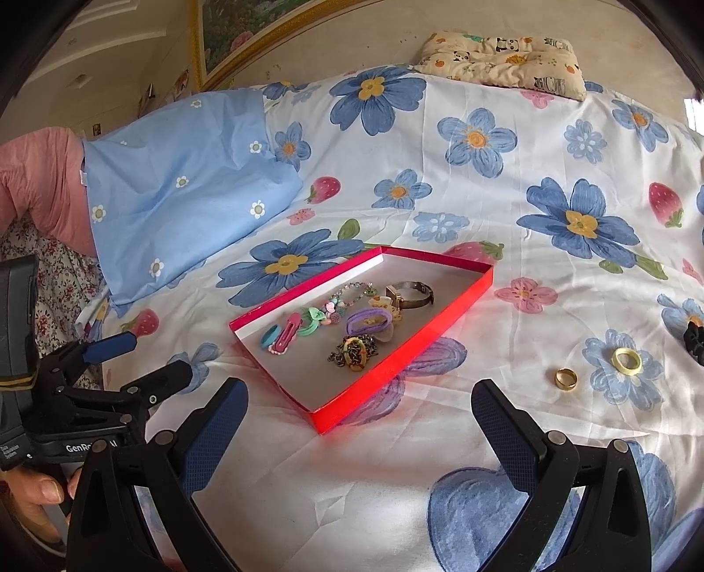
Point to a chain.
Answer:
(352, 350)

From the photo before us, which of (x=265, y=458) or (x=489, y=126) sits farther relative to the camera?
(x=489, y=126)

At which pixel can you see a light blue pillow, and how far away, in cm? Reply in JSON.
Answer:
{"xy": [185, 185], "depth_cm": 66.3}

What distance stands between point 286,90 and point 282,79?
19.6 centimetres

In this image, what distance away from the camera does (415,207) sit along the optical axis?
1.879ft

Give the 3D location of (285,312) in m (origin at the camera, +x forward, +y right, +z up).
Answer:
(0.373, -0.100, -0.016)

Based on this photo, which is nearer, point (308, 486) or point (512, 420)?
point (512, 420)

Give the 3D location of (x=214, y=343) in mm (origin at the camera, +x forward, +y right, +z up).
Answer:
(306, -180, -53)

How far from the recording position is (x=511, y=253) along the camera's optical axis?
37.5 centimetres

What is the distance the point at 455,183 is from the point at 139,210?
0.841 m

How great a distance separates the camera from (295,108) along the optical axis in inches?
26.88

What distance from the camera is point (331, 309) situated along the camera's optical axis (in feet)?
1.082

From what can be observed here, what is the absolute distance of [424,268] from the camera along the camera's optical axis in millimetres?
399

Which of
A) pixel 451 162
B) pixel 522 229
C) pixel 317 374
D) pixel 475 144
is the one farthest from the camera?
pixel 451 162

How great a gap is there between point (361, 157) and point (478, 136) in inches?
12.04

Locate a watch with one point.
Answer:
(409, 295)

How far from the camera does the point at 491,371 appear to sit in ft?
0.687

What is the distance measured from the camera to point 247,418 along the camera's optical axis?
19.1 cm

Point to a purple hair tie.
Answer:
[369, 320]

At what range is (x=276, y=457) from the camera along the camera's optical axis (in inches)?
6.33

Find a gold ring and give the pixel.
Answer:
(565, 378)

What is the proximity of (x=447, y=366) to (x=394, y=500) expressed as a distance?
0.133 m

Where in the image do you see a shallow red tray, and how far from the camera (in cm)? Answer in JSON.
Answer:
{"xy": [398, 365], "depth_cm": 22.5}
